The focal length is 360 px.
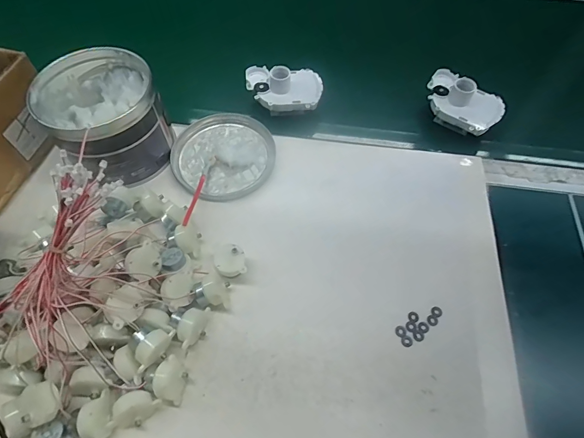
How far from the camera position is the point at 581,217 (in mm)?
438

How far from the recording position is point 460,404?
1.073 feet

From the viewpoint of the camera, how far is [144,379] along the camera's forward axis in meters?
0.321

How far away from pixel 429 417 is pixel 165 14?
1.533 metres

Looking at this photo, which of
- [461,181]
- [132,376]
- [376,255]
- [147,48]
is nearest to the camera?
[132,376]

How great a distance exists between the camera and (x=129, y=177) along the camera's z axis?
428 millimetres

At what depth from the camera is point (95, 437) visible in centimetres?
29.4

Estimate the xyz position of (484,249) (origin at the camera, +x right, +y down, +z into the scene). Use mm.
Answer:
(214, 34, 407)

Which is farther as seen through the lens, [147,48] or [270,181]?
[147,48]

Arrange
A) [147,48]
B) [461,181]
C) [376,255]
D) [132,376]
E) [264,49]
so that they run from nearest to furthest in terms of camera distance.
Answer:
[132,376] → [376,255] → [461,181] → [264,49] → [147,48]

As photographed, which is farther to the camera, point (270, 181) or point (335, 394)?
point (270, 181)

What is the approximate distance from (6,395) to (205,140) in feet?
1.111

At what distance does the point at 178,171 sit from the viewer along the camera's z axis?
0.453 meters

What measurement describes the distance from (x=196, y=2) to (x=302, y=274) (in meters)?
1.284

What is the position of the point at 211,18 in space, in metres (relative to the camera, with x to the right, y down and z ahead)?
(-0.297, -0.736, 1.334)

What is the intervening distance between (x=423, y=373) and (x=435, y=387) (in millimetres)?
14

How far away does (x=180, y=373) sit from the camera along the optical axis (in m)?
0.326

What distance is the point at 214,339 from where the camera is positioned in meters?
0.357

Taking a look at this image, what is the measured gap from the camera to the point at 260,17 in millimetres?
1260

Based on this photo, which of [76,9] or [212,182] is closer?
[212,182]

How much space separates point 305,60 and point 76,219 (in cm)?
119.0

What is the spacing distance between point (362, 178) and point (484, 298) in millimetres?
187

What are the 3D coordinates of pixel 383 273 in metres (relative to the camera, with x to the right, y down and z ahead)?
(0.099, 0.059, 0.396)
